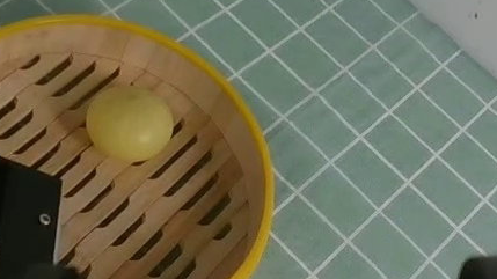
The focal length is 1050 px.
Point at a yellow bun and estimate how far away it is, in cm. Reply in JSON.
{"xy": [130, 119], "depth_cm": 65.5}
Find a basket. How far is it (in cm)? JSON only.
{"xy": [166, 218], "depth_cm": 66.2}
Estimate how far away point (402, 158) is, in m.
0.800
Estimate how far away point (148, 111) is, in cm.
66.3
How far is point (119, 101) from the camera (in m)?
0.662
